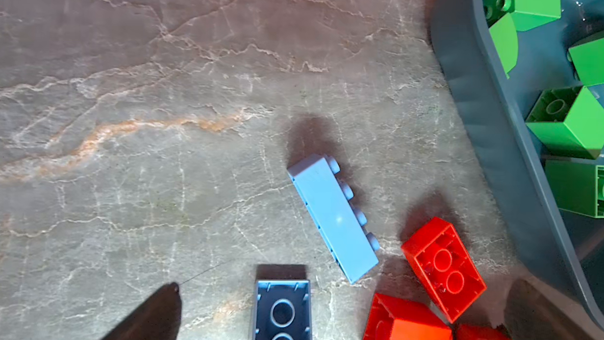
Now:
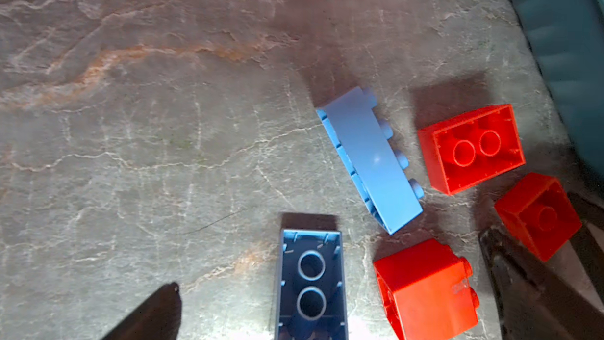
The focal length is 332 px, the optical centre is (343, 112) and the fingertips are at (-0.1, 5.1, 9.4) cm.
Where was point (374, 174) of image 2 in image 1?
[336, 229]
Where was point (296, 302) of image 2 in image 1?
out of view
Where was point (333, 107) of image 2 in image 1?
[301, 170]
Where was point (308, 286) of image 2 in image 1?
[279, 333]
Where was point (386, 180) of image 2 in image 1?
[346, 235]
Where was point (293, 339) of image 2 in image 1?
out of view
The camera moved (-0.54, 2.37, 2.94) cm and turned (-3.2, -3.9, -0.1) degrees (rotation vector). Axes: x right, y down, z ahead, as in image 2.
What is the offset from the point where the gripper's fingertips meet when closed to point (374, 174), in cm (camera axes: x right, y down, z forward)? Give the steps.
In image 1: (336, 229)
Lens distortion: small, but non-square pixels can throw off triangulation
Estimated depth ≈ 15.2 cm
Right of the camera = (x - centre x) * depth / focal length = (374 - 343) * 15.2 / 332 = 1.4 cm
Down from the camera = (y - centre y) * depth / focal length = (174 - 112) * 15.2 / 332 = 2.8 cm
From the fingertips = (right, down, depth) - fingertips = (1.4, 2.8, 15.2) - (-0.1, 5.1, 9.4) = (1.5, -2.3, 5.8) cm
Between the fingers? no
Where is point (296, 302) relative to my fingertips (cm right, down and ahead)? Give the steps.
In image 1: out of view, so can't triangulate
Estimated depth ≈ 15.0 cm
Right of the camera ≈ -2.1 cm
Down from the camera ≈ 8.0 cm
From the fingertips = (right, down, depth) - fingertips = (-2.1, 8.0, 15.0) - (-0.1, 5.1, 9.4) = (-2.0, 2.9, 5.6) cm
Between the fingers? no
